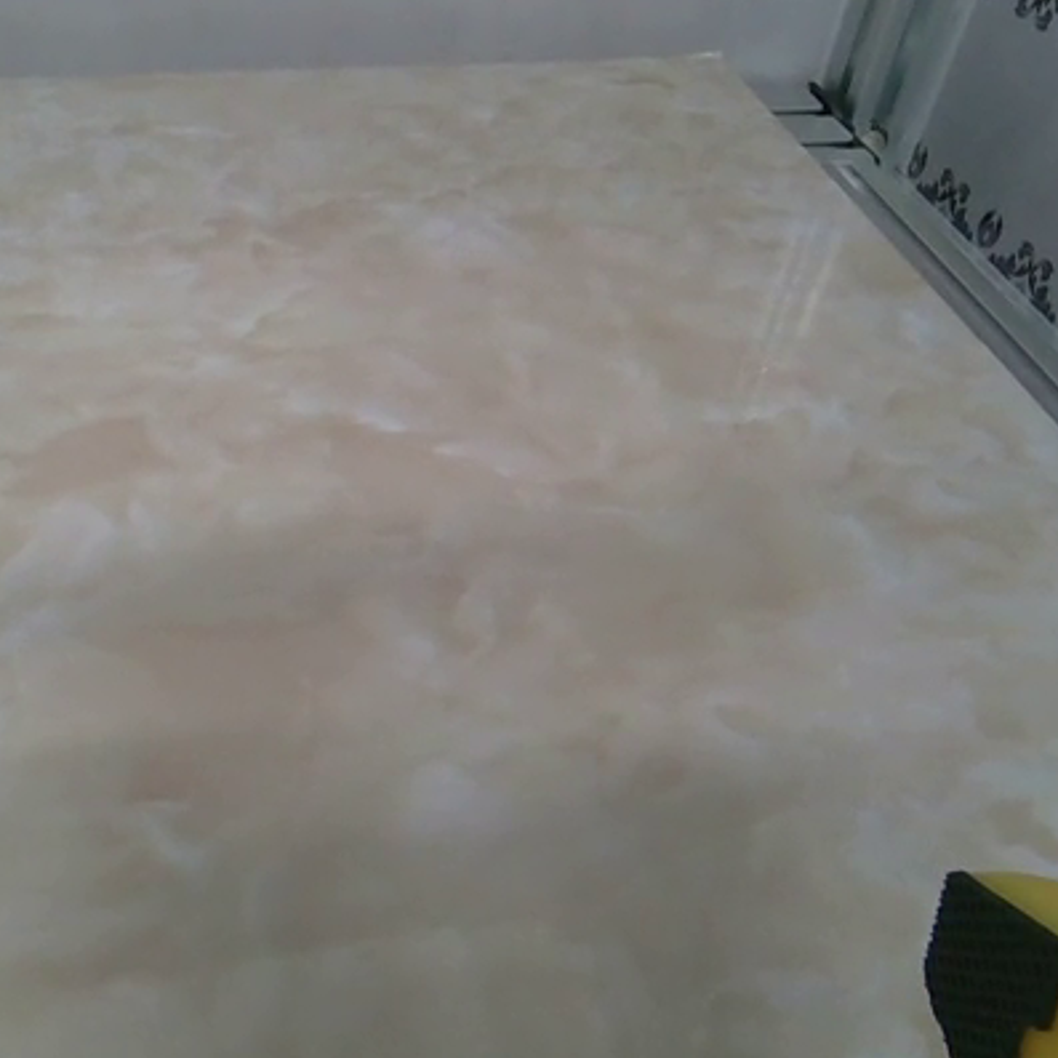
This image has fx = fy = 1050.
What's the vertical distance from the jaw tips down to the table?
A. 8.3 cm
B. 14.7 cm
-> A. 8.3 cm
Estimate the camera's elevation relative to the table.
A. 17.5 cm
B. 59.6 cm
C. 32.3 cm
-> A. 17.5 cm
